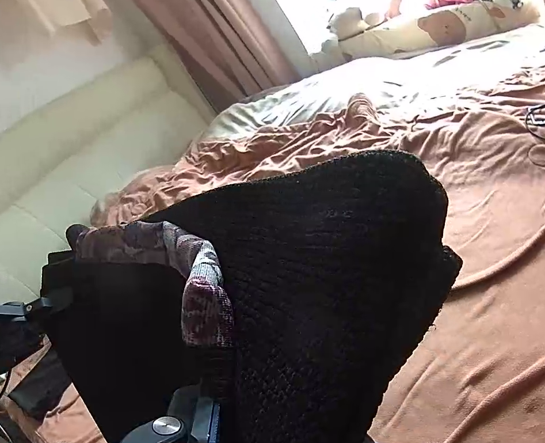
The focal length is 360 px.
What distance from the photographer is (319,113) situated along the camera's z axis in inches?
35.75

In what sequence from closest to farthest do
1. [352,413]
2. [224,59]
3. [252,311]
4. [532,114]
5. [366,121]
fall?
[352,413]
[252,311]
[532,114]
[366,121]
[224,59]

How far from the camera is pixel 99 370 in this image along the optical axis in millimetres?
151

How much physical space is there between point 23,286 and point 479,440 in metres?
1.236

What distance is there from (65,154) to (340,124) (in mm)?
1049

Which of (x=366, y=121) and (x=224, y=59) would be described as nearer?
(x=366, y=121)

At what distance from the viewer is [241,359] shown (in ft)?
0.303

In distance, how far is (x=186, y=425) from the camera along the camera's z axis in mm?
79

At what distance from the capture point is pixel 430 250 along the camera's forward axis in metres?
0.075

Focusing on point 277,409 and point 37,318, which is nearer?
point 277,409

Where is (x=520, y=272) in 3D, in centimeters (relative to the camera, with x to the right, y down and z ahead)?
(24.9, 4.1, 30.4)

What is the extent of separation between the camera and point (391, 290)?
0.245ft

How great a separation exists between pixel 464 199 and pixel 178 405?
1.498ft

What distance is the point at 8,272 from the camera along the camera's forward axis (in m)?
0.955

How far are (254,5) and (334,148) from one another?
1.098 m

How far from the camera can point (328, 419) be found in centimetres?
6.9

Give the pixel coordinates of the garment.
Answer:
(326, 282)

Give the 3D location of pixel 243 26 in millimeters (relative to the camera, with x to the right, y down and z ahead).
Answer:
(-105, -823, 1381)
